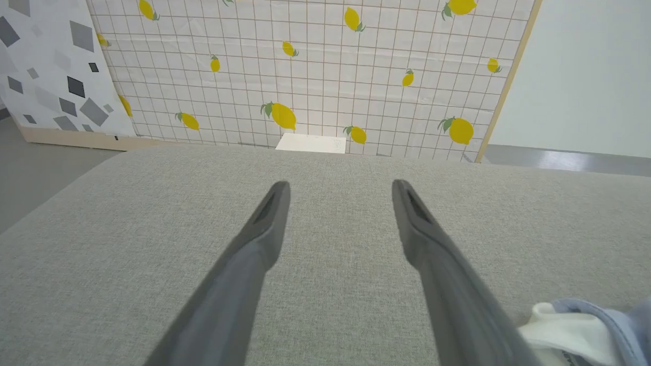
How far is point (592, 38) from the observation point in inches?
30.74

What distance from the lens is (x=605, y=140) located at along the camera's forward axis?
981 millimetres

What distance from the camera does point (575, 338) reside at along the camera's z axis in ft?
0.478

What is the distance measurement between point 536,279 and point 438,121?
70.4cm

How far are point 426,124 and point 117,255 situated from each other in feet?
2.747

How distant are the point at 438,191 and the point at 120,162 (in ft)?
1.432

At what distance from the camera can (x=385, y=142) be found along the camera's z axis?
0.892 meters

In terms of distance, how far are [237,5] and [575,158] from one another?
1406mm

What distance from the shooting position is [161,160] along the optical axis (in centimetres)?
36.5

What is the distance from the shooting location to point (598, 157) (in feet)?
3.382

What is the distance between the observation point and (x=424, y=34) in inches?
27.06

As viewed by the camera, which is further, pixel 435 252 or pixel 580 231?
pixel 580 231

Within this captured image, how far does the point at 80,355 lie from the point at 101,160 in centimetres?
110.5

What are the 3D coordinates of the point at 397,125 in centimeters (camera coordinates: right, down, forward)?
(23.8, -19.1, 85.1)

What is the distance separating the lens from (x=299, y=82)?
799mm

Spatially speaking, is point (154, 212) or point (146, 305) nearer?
point (146, 305)

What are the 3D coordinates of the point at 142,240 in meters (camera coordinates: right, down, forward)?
(-0.165, 0.052, 0.237)

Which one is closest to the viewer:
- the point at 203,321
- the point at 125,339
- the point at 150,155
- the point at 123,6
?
the point at 203,321

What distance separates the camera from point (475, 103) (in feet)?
2.564

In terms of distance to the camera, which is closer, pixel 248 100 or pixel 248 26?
pixel 248 26

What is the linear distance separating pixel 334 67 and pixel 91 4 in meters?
0.740

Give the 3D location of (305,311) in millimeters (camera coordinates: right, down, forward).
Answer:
(-14, 90, 187)

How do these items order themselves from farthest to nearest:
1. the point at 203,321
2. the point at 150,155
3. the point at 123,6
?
the point at 123,6 → the point at 150,155 → the point at 203,321
